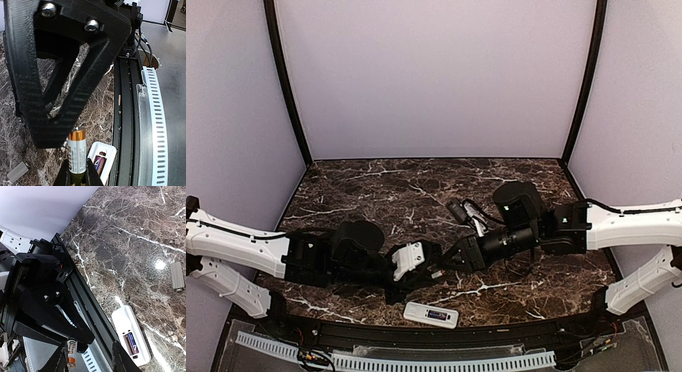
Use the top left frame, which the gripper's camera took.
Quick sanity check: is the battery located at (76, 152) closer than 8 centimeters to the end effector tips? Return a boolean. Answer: true
